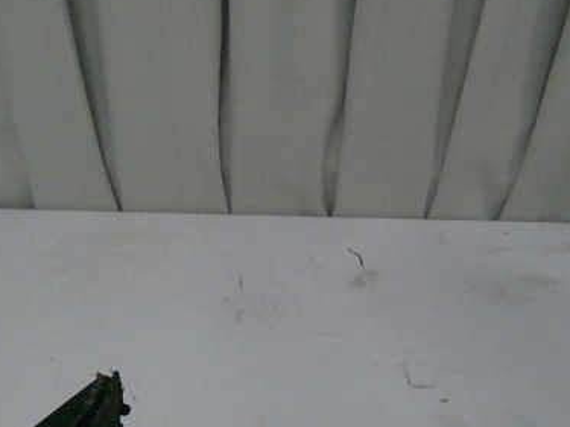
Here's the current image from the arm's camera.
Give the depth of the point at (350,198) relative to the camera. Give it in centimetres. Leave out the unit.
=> 68
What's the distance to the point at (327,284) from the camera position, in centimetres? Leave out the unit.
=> 58
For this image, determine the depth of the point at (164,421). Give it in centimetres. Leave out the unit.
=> 42
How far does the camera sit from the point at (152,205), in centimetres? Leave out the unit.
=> 69
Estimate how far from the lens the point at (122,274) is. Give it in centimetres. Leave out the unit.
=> 59
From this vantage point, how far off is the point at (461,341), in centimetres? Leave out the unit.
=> 51
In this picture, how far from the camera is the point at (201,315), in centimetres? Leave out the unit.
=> 54
